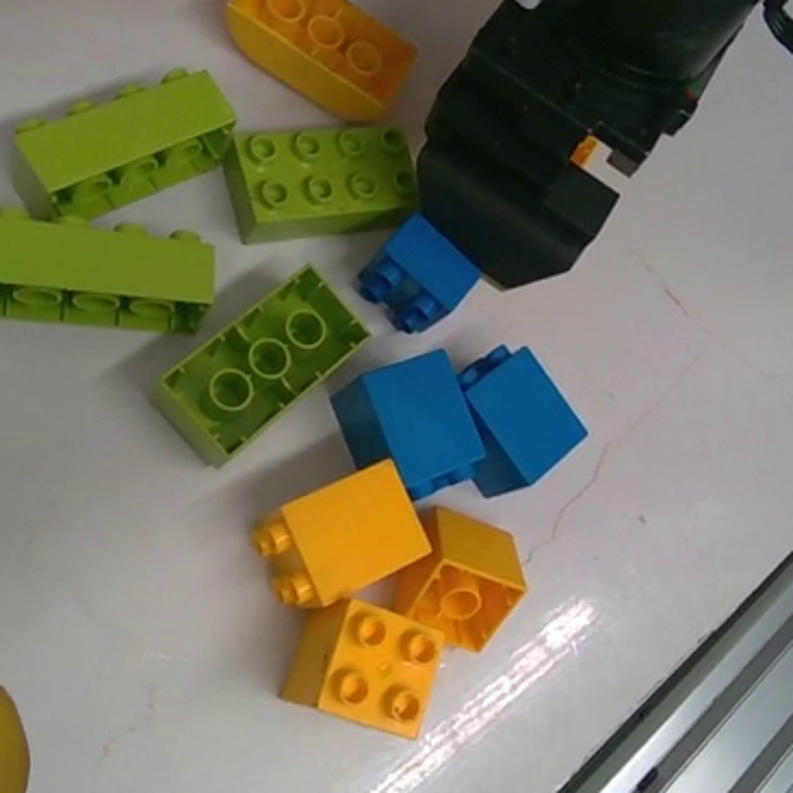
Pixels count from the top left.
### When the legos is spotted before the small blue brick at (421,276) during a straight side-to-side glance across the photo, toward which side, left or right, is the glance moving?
Right.

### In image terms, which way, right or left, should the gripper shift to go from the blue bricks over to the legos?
Left.

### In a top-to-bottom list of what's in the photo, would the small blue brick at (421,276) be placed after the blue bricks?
No.

